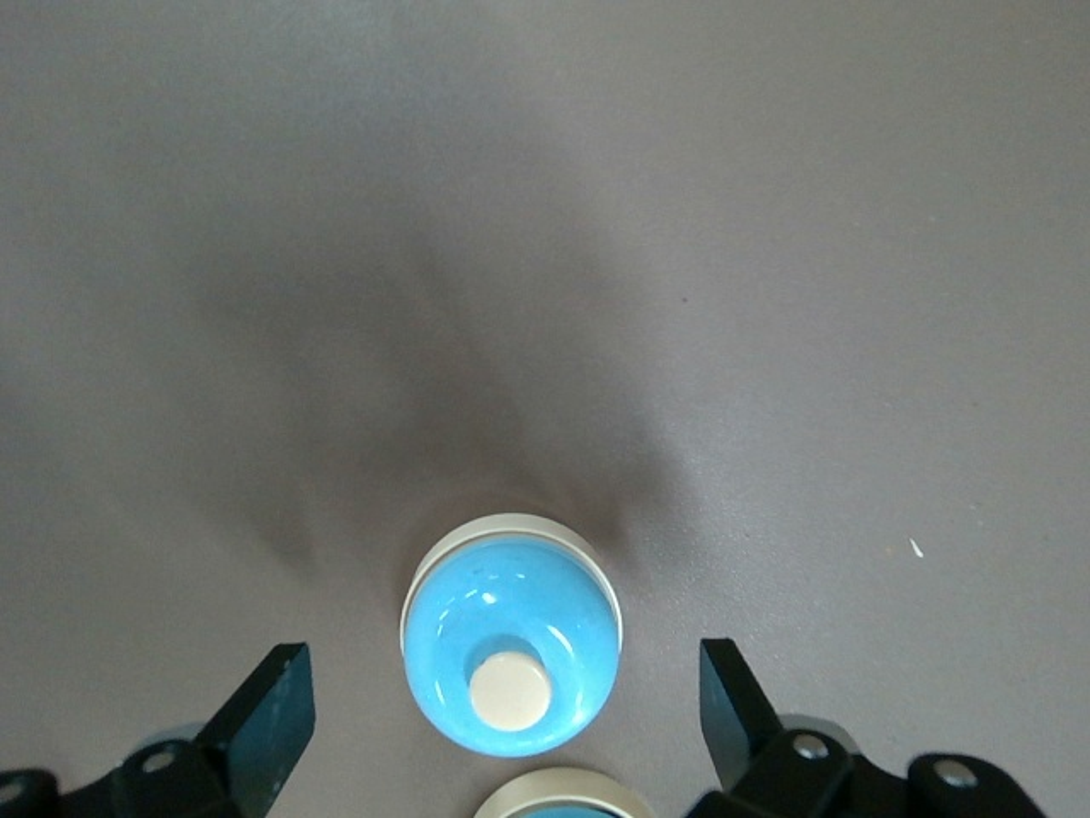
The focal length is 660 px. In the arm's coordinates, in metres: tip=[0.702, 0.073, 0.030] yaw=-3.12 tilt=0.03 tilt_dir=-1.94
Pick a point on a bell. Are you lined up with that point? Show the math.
Bell: pixel (511, 634)
Going straight down, the gripper lands at: (505, 651)
Offset right in the image ~ 0.001 m
Offset up in the image ~ 0.006 m
Image right, in the arm's axes = (cos(yaw), sin(yaw)) = (cos(-3.12), sin(-3.12)) = (-1.000, -0.022)
Image up, in the arm's axes = (-sin(yaw), cos(yaw)) = (0.022, -1.000)
Move = offset right * image right + offset up * image up = 0.001 * (-1.000, -0.022) + 0.006 * (0.022, -1.000) = (-0.001, -0.006) m
Goal = tip + move = (0.702, 0.073) + (-0.001, -0.006) = (0.701, 0.067) m
Distance to move = sqrt((-0.001)**2 + (-0.006)**2) = 0.006 m
Lined up (within 0.02 m)? 0.006 < 0.02, so yes
